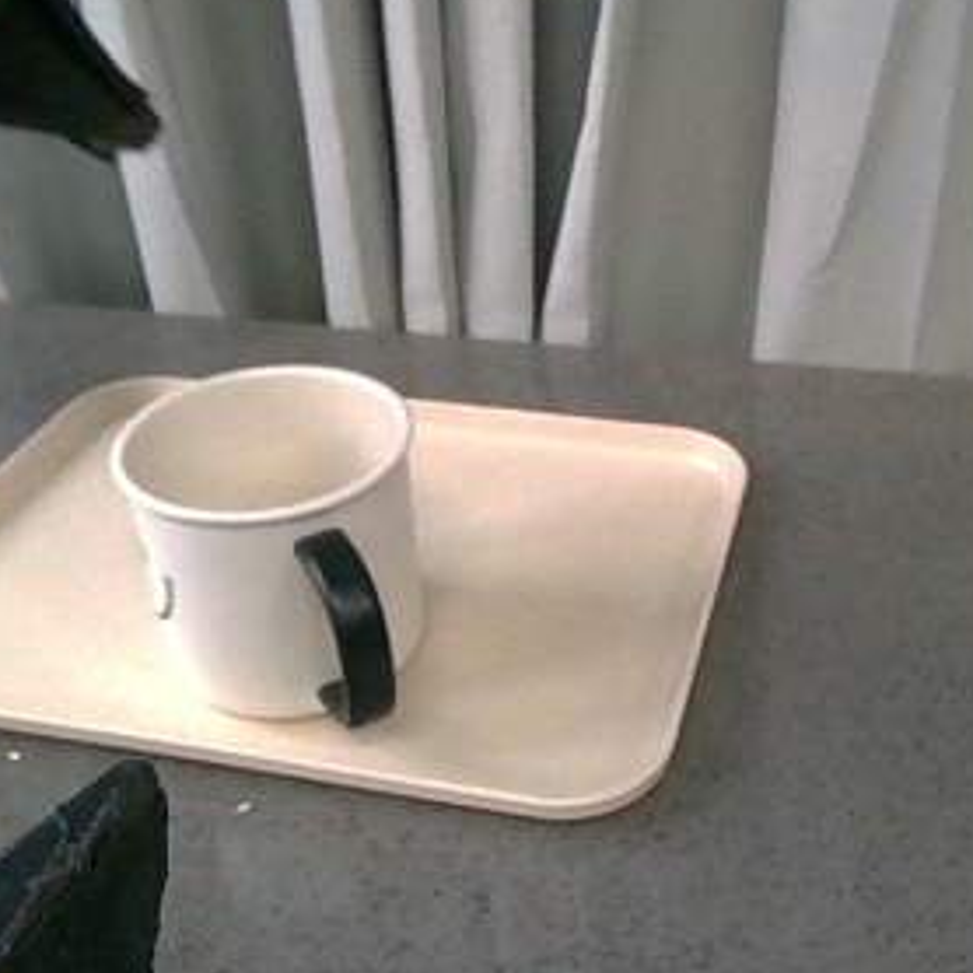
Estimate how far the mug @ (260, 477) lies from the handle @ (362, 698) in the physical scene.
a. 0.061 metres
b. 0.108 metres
b. 0.108 metres
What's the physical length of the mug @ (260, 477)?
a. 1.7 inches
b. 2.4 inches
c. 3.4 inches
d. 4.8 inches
d. 4.8 inches
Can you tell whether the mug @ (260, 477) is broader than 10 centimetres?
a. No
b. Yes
a. No
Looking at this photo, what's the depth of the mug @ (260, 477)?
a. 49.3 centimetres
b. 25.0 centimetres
a. 49.3 centimetres
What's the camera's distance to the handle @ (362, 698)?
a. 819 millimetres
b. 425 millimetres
b. 425 millimetres
